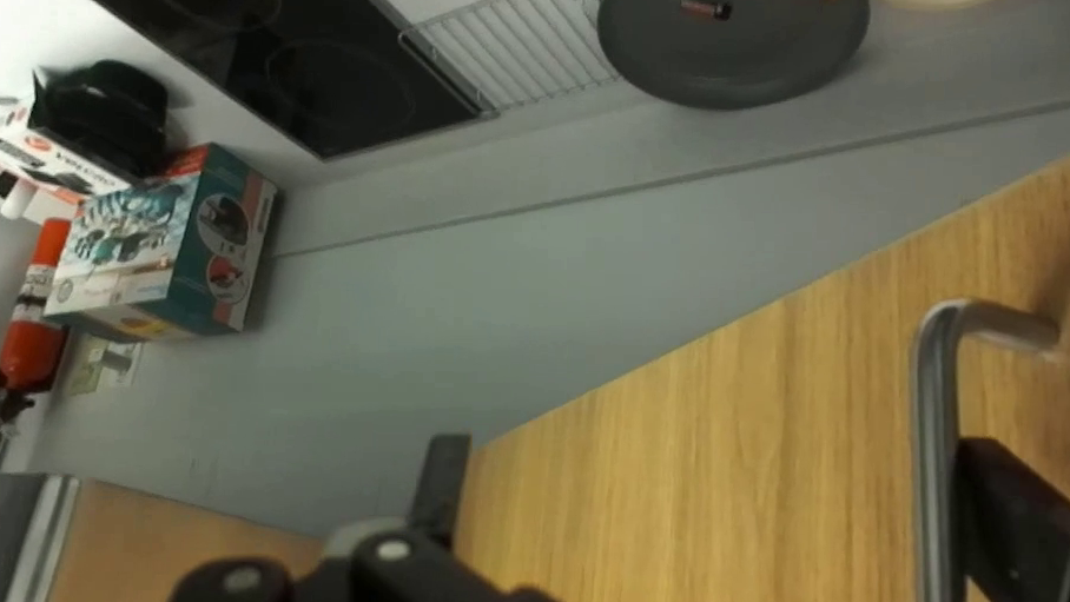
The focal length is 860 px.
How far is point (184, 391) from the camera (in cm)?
135.0
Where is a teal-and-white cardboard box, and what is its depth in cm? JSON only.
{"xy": [159, 258], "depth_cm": 119.9}
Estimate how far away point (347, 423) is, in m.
1.15
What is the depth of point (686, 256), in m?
0.95
